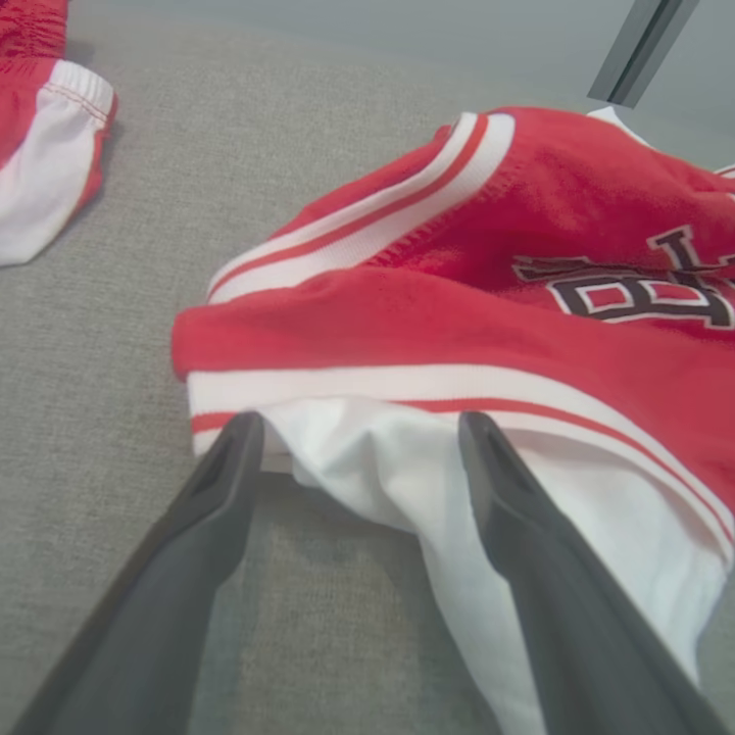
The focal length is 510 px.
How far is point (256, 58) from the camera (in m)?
0.29
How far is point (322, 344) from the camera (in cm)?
12.8
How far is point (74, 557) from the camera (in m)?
0.12
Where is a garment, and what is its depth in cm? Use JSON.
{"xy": [730, 355], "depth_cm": 18.4}
